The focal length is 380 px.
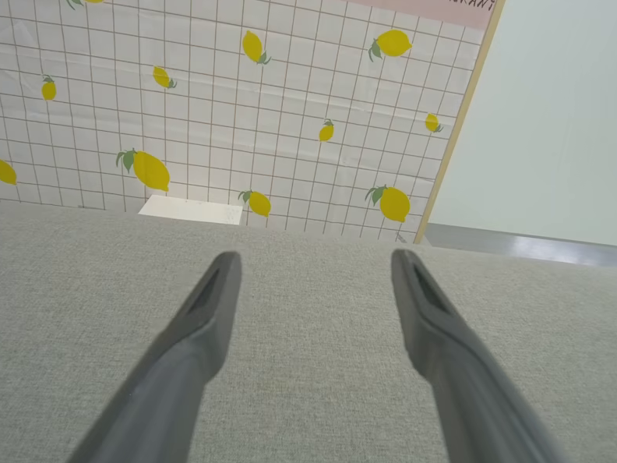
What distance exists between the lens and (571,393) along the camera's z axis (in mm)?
268

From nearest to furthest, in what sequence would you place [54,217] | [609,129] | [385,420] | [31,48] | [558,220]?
1. [385,420]
2. [54,217]
3. [31,48]
4. [609,129]
5. [558,220]

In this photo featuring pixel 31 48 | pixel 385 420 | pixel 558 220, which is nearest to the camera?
pixel 385 420

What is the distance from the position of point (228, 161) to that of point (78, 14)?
401mm

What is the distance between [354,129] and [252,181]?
0.267m

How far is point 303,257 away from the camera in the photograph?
0.378 meters

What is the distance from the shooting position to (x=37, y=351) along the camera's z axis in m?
0.226

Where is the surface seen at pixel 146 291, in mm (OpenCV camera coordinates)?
(-124, 46, 288)

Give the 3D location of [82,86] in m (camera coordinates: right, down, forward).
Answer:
(-0.473, -0.305, 0.777)

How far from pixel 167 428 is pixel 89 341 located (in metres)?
0.214

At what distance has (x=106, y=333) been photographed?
9.70 inches

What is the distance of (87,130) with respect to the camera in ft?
2.705

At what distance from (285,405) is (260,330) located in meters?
0.063

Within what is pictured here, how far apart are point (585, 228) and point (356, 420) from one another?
4.511 feet

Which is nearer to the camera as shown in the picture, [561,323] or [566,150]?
[561,323]

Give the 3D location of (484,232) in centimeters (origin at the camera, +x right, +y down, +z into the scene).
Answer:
(57.4, 0.3, 124.3)

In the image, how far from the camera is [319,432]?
0.209 m

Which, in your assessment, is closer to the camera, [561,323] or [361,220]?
[561,323]

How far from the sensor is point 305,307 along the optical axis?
302 millimetres

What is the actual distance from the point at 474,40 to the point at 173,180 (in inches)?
28.59

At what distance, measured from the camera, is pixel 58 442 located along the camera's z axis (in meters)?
0.181

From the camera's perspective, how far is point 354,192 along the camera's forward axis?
0.939m

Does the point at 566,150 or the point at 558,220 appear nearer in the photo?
the point at 566,150
